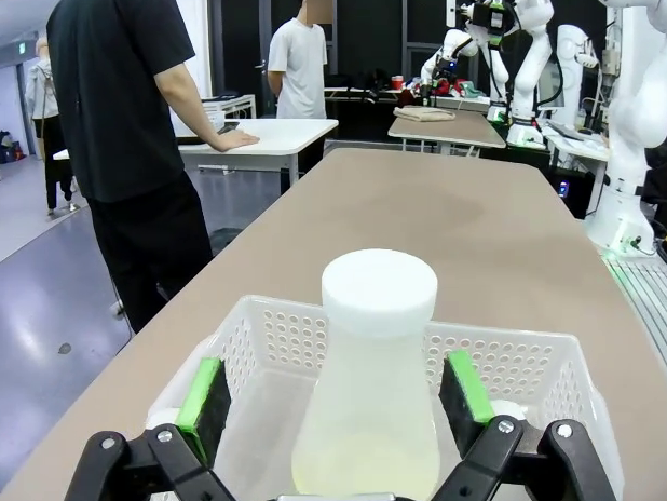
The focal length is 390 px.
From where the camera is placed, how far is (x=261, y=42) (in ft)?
16.248

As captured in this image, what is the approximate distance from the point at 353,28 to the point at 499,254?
476.7 cm

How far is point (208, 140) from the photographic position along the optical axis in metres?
1.115

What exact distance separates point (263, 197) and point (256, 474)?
3.277m

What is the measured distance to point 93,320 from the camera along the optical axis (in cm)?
179.5

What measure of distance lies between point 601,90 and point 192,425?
539.7 centimetres

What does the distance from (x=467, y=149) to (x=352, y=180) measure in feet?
4.277

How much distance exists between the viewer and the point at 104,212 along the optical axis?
3.491ft

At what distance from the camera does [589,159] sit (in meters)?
1.804

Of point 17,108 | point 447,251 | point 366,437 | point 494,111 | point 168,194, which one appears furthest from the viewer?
point 17,108

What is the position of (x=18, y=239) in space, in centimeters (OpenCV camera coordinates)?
(-282.8, -11.5, 269.7)

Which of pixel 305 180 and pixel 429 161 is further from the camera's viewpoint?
pixel 429 161

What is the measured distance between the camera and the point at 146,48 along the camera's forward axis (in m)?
0.856

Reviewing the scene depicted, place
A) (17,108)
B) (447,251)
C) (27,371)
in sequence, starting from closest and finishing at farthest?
(447,251) < (27,371) < (17,108)

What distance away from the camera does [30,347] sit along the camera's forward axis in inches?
61.46

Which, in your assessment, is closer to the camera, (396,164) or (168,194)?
(396,164)

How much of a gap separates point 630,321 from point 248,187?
3553 millimetres

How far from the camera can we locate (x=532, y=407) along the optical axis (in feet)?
0.963

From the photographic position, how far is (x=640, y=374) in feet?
1.029

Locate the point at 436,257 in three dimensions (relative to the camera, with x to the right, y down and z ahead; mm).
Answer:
(148, 10, 547)

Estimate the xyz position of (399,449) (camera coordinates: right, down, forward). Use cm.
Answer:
(3.3, 9.9, 17.6)

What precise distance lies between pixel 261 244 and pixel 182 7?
18.607ft

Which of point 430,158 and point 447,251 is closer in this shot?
point 447,251
